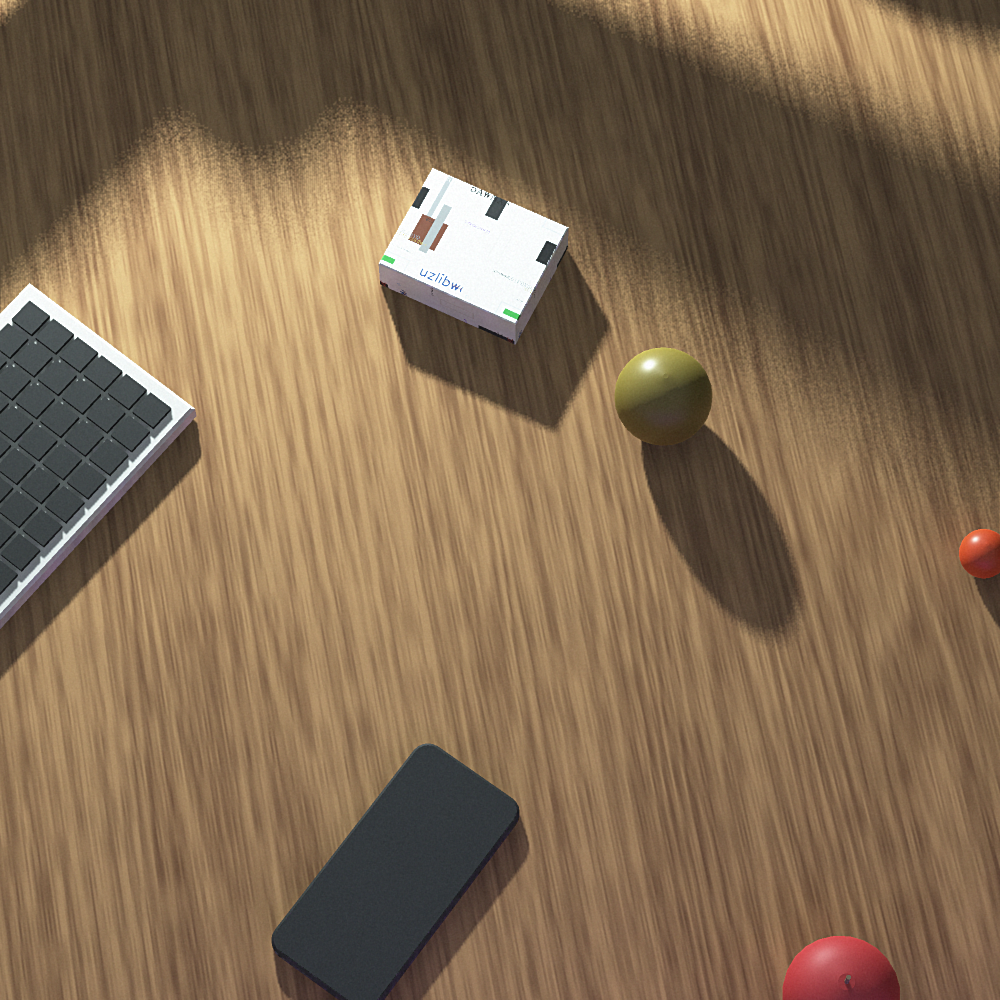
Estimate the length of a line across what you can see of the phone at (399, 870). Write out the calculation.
Physical size ≈ 14.7 cm
Edge pixels: (315, 982), (474, 772)
Size in pixels = √((474 − 315)² + (982 − 772)²) = 263 px
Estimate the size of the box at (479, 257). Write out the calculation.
Physical size ≈ 9.3 cm
Edge pixels: (402, 223), (545, 287)
Size in pixels = √((545 − 402)² + (287 − 223)²) = 157 px
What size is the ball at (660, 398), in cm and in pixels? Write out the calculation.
Physical size ≈ 5.6 cm
Edge pixels: (628, 430), (697, 362)
Size in pixels = √((697 − 628)² + (430 − 362)²) = 97 px
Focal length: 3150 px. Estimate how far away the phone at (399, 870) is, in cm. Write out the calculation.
Depth = focal length × physical size / size in pixels = 3150 × 14.7 / 263 = 176.1 cm
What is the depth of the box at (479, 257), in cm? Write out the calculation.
Depth = focal length × physical size / size in pixels = 3150 × 9.3 / 157 = 186.6 cm
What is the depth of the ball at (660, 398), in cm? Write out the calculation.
Depth = focal length × physical size / size in pixels = 3150 × 5.6 / 97 = 181.9 cm
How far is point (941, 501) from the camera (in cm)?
183.1
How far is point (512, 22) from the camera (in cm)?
195.3
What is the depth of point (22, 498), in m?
1.81
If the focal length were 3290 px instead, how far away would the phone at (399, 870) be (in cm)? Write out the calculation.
Depth = focal length × physical size / size in pixels = 3290 × 14.7 / 263 = 183.9 cm
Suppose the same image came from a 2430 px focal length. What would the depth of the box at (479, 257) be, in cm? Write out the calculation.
Depth = focal length × physical size / size in pixels = 2430 × 9.3 / 157 = 143.9 cm
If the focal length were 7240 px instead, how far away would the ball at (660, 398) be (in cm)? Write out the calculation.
Depth = focal length × physical size / size in pixels = 7240 × 5.6 / 97 = 418.0 cm
